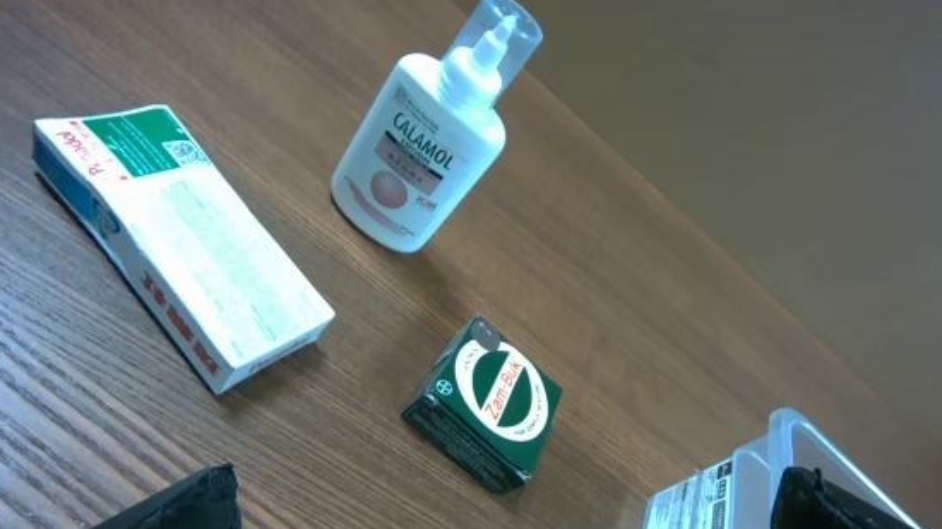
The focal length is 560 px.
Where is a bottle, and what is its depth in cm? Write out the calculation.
Pixel: (427, 144)
Endpoints: (385, 81), (496, 155)
Span in the image = √((496 - 385)² + (155 - 81)²) = 133 px
True span ≈ 6.2 cm
Depth = focal length × true span / span in the image = 560 × 6.2 / 133 = 26.1 cm
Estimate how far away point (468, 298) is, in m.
0.330
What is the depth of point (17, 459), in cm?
16.6
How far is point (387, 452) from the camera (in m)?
0.242
